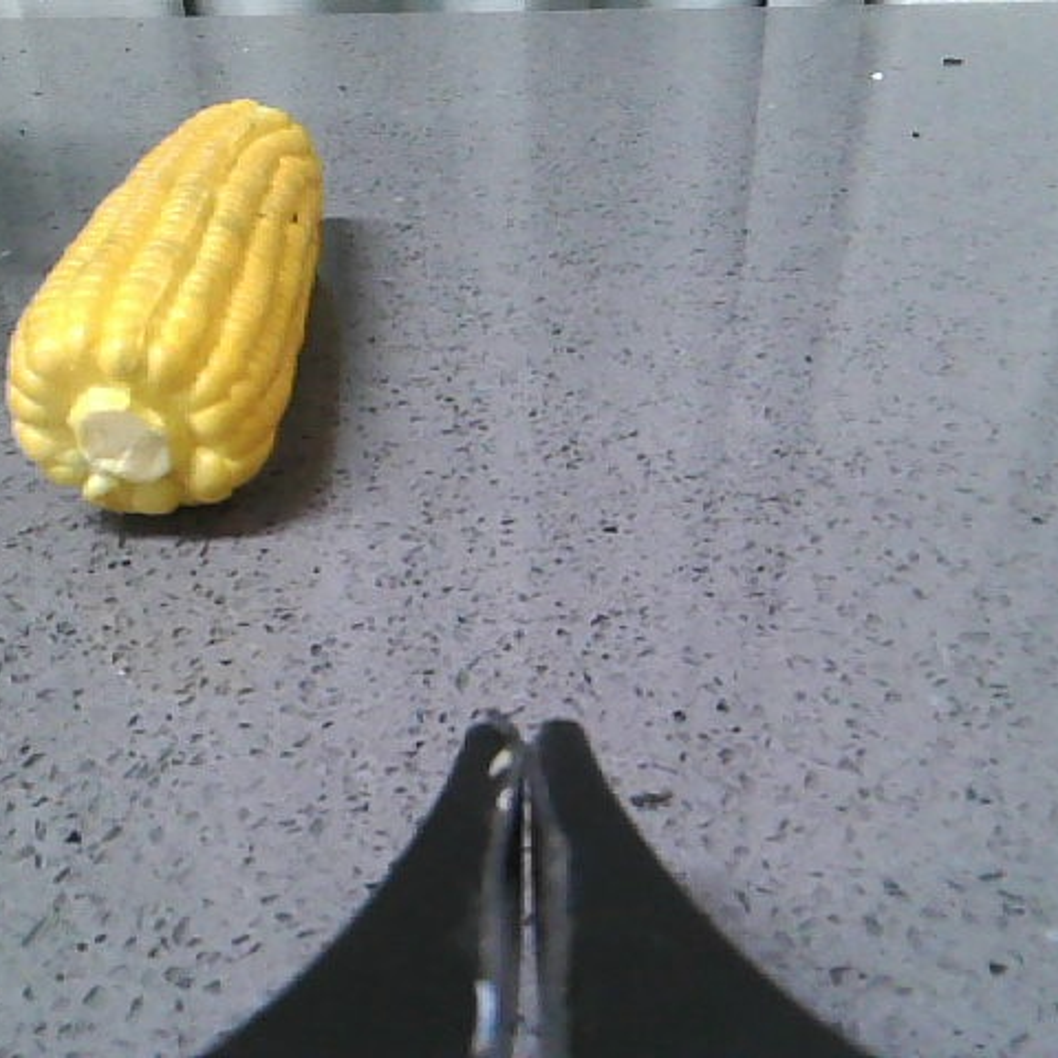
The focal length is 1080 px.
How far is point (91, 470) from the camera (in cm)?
20.4
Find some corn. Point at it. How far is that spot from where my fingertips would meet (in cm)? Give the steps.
Where the fingertips would meet: pixel (528, 799), depth ≈ 11.7 cm
Corn: pixel (173, 298), depth ≈ 20.1 cm
Forward = object depth − fingertip depth = 20.1 − 11.7 = 8.4 cm
Right of the fingertips ≈ -6.5 cm
Down from the fingertips ≈ -7.0 cm
Straight-line distance = √(forward² + right² + down²) = √(8.4² + (-6.5)² + (-7.0)²) = 12.7 cm
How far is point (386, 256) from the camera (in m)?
0.324
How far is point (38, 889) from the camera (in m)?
0.154
